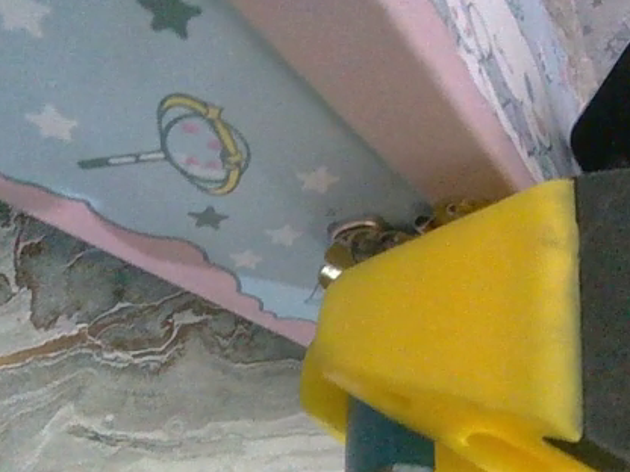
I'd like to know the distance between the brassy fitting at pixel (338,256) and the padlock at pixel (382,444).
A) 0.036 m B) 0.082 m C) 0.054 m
A
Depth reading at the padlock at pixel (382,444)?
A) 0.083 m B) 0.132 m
A
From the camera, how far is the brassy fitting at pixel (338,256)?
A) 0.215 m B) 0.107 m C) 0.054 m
B
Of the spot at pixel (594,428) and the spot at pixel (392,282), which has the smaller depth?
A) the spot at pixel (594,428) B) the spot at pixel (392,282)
A
